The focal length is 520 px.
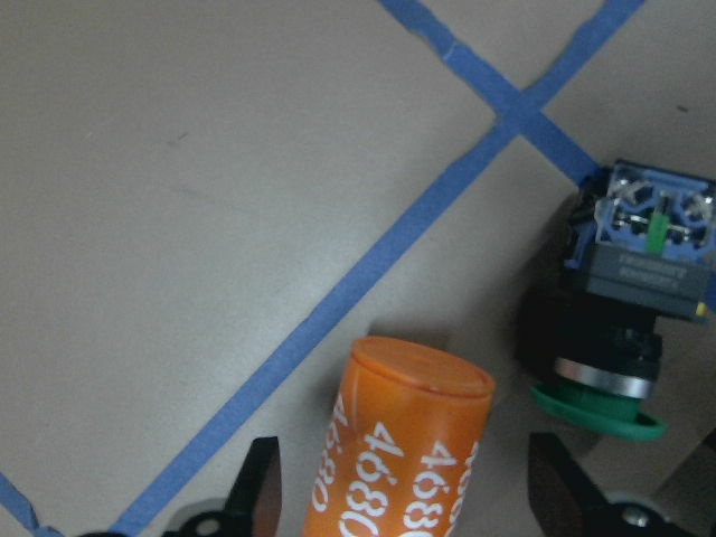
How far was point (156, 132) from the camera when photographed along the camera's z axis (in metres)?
0.19

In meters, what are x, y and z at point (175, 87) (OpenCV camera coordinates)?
(-0.068, -0.067, 0.190)

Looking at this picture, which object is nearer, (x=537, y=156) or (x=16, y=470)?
(x=537, y=156)

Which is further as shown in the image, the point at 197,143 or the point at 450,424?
the point at 197,143

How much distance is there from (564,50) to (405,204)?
0.242ft

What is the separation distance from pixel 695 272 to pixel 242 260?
145 millimetres

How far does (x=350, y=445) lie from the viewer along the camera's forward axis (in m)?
0.15

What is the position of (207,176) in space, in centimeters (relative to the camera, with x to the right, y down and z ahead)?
(-5.6, -3.5, 19.0)

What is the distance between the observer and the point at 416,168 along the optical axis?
0.18m

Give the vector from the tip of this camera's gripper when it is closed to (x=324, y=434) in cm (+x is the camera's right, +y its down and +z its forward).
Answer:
(-2.6, 0.3, 3.1)

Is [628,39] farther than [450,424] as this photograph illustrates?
Yes

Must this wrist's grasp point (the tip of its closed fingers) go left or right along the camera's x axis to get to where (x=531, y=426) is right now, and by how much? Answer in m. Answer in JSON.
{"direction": "right", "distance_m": 0.048}

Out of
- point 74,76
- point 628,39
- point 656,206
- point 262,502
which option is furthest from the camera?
point 74,76

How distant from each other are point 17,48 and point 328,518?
7.95 inches

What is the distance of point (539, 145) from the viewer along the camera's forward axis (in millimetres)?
178

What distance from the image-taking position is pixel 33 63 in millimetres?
195

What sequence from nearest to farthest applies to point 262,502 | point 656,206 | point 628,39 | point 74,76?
point 262,502 → point 656,206 → point 628,39 → point 74,76

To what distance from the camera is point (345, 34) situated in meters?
0.18

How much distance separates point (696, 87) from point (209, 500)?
0.742ft

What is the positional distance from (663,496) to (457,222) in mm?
120

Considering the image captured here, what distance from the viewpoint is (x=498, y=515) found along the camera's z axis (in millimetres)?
187

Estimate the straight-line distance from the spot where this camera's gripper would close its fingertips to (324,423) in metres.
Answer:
0.04

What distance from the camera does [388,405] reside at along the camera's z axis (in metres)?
0.14

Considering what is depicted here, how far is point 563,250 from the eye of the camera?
7.02 inches

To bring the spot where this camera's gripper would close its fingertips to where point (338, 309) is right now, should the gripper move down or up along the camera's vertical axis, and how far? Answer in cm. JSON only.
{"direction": "up", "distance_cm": 4.3}

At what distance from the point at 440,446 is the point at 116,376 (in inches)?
5.05

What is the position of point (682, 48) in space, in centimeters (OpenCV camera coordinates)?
(10.7, -7.4, 17.1)
